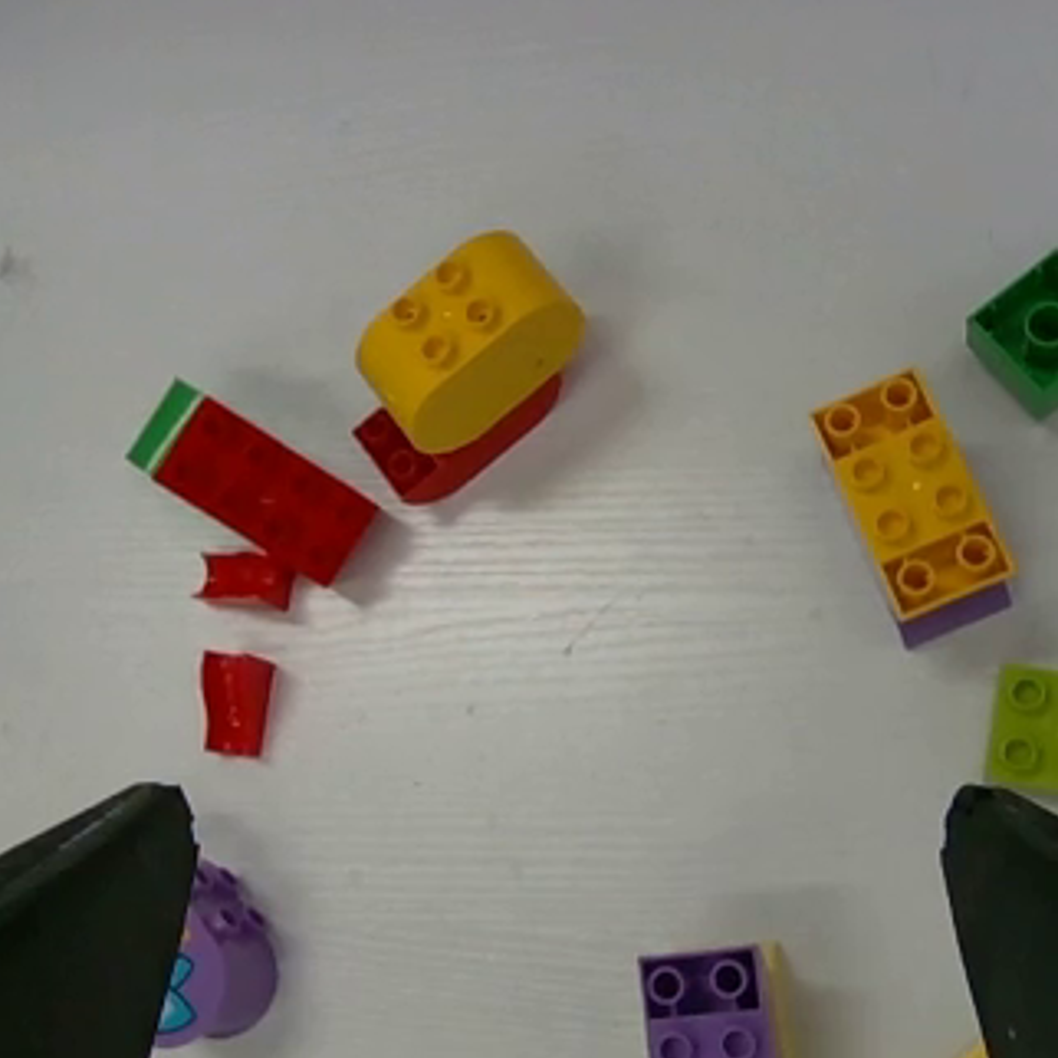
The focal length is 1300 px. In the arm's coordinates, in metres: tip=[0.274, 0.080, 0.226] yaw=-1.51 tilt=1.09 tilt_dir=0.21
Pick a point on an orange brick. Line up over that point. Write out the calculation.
Orange brick: at (918, 501)
Where the gripper would land: (796, 875)
Offset right in the image ≈ 0.040 m
Offset up in the image ≈ 0.094 m
Image right, in the arm's axes = (cos(yaw), sin(yaw)) = (cos(-1.51), sin(-1.51)) = (0.061, -0.998)
Image up, in the arm's axes = (-sin(yaw), cos(yaw)) = (0.998, 0.061)
Move = offset right * image right + offset up * image up = 0.040 * (0.061, -0.998) + 0.094 * (0.998, 0.061) = (0.096, -0.034) m
Target = tip + move = (0.274, 0.080) + (0.096, -0.034) = (0.370, 0.046) m
Length of the move = sqrt(0.096^2 + (-0.034)^2) = 0.102 m
Lined up before the move (within 0.02 m)? 0.102 >= 0.02, so no
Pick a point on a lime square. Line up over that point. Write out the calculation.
Lime square: at (1056, 727)
Where the gripper would land: (796, 875)
Offset right in the image ≈ 0.070 m
Offset up in the image ≈ 0.036 m
Image right, in the arm's axes = (cos(yaw), sin(yaw)) = (cos(-1.51), sin(-1.51)) = (0.061, -0.998)
Image up, in the arm's axes = (-sin(yaw), cos(yaw)) = (0.998, 0.061)
Move = offset right * image right + offset up * image up = 0.070 * (0.061, -0.998) + 0.036 * (0.998, 0.061) = (0.040, -0.068) m
Target = tip + move = (0.274, 0.080) + (0.040, -0.068) = (0.314, 0.012) m
Length of the move = sqrt(0.040^2 + (-0.068)^2) = 0.079 m
Lined up before the move (within 0.02 m)? 0.079 >= 0.02, so no
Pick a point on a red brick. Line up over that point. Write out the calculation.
Red brick: at (264, 487)
Where the gripper would land: (796, 875)
Offset right in the image ≈ -0.153 m
Offset up in the image ≈ 0.118 m
Image right, in the arm's axes = (cos(yaw), sin(yaw)) = (cos(-1.51), sin(-1.51)) = (0.061, -0.998)
Image up, in the arm's axes = (-sin(yaw), cos(yaw)) = (0.998, 0.061)
Move = offset right * image right + offset up * image up = -0.153 * (0.061, -0.998) + 0.118 * (0.998, 0.061) = (0.108, 0.160) m
Target = tip + move = (0.274, 0.080) + (0.108, 0.160) = (0.382, 0.240) m
Length of the move = sqrt(0.108^2 + 0.160^2) = 0.193 m
Lined up before the move (within 0.02 m)? 0.193 >= 0.02, so no
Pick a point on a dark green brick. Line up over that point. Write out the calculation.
Dark green brick: at (1049, 330)
Where the gripper would land: (796, 875)
Offset right in the image ≈ 0.077 m
Offset up in the image ≈ 0.148 m
Image right, in the arm's axes = (cos(yaw), sin(yaw)) = (cos(-1.51), sin(-1.51)) = (0.061, -0.998)
Image up, in the arm's axes = (-sin(yaw), cos(yaw)) = (0.998, 0.061)
Move = offset right * image right + offset up * image up = 0.077 * (0.061, -0.998) + 0.148 * (0.998, 0.061) = (0.152, -0.068) m
Target = tip + move = (0.274, 0.080) + (0.152, -0.068) = (0.426, 0.012) m
Length of the move = sqrt(0.152^2 + (-0.068)^2) = 0.167 m
Lined up before the move (within 0.02 m)? 0.167 >= 0.02, so no
